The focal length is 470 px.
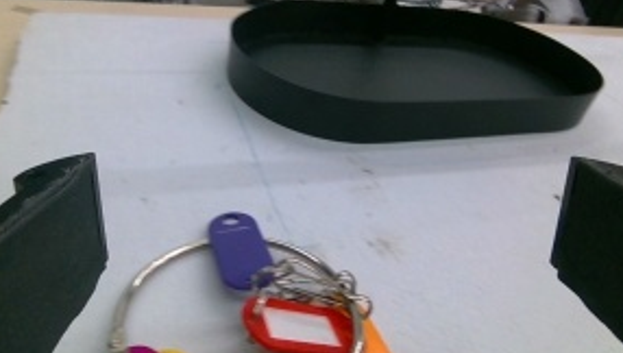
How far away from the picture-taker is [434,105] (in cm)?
28.8

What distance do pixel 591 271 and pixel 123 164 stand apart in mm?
206

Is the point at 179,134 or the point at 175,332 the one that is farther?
the point at 179,134

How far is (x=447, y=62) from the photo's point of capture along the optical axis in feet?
1.360

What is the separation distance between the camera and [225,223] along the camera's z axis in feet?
0.673

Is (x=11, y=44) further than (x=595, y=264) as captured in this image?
Yes

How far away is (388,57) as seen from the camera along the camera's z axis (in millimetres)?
396

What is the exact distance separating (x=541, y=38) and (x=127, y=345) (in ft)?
1.391

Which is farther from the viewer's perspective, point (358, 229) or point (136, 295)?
point (358, 229)

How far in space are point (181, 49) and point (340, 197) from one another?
7.06 inches

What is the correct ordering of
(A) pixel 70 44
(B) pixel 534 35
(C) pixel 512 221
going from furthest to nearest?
(B) pixel 534 35 > (A) pixel 70 44 > (C) pixel 512 221

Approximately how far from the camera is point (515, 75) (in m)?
0.421

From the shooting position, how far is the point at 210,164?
0.810 ft

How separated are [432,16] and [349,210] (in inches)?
10.40

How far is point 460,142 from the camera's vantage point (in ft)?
1.030

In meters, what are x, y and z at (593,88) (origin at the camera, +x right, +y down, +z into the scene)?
(0.220, -0.070, 0.379)

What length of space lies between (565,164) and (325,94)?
0.559 feet

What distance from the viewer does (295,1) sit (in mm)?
374

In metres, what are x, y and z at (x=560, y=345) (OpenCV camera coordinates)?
(0.101, 0.069, 0.203)

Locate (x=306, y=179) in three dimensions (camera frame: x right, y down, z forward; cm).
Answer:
(-0.3, 0.2, 25.3)

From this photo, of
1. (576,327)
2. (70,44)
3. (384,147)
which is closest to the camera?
(576,327)

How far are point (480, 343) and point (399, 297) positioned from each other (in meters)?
0.035

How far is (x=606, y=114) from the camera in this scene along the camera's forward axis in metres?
0.393
